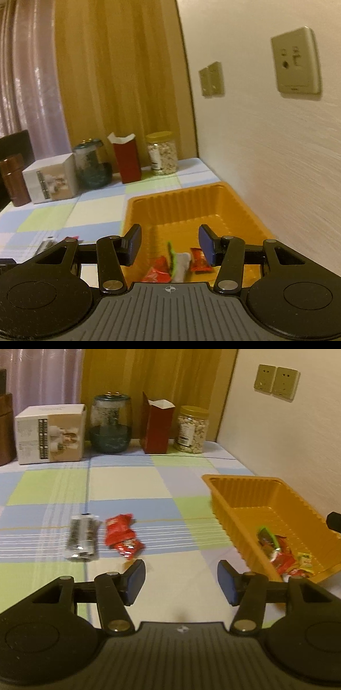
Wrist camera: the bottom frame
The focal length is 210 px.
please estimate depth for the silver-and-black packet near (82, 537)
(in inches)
11.7in.
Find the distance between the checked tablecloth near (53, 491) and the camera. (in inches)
16.1in.
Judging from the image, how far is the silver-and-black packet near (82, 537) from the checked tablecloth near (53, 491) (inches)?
7.2in.
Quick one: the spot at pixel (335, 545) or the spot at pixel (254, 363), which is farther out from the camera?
The spot at pixel (254, 363).
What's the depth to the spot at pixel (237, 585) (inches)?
4.0in.
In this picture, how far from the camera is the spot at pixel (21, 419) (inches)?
16.1in.
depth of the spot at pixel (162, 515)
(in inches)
15.7in.
